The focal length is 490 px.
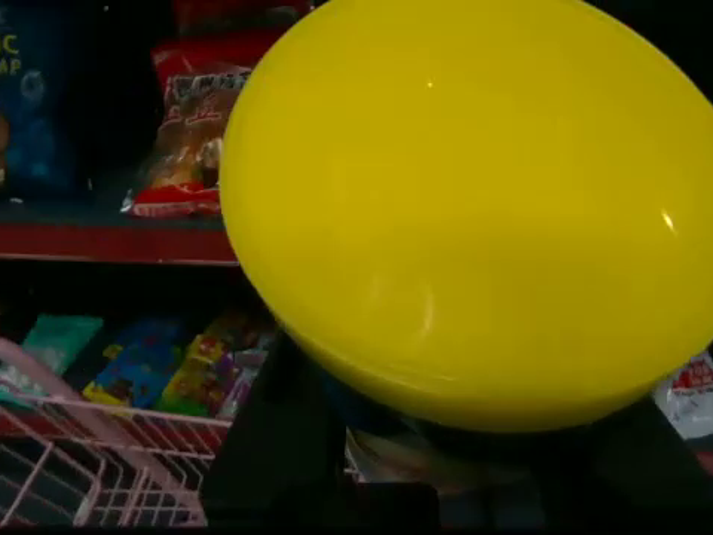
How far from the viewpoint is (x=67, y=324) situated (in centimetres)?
99.9

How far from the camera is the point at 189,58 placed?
620 millimetres

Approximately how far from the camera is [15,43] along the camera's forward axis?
0.609 meters

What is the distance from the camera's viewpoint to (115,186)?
63.4 cm

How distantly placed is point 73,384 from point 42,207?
43.1cm

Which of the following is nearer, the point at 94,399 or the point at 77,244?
the point at 77,244

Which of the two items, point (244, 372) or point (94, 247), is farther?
point (244, 372)

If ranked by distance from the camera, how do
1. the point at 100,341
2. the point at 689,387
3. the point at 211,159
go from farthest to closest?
the point at 100,341, the point at 689,387, the point at 211,159

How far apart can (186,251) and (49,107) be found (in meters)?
0.266

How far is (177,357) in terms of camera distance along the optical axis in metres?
0.907

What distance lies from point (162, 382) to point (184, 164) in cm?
45.6

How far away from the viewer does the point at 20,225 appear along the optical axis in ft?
1.924

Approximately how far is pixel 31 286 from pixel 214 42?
2.472 ft

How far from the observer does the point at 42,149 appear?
1.980 ft

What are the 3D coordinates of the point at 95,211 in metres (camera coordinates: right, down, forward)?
(-0.306, -0.065, 0.596)

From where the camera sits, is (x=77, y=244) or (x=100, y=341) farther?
(x=100, y=341)

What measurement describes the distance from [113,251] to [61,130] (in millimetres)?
185

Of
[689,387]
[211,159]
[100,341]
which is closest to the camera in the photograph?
[211,159]

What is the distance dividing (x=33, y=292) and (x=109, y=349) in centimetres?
27.9

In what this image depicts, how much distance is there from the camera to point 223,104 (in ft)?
1.905

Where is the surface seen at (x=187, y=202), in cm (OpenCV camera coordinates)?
(-18.6, -7.2, 55.8)

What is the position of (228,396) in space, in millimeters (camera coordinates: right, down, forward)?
(-215, 218, 836)

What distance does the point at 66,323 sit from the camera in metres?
1.002
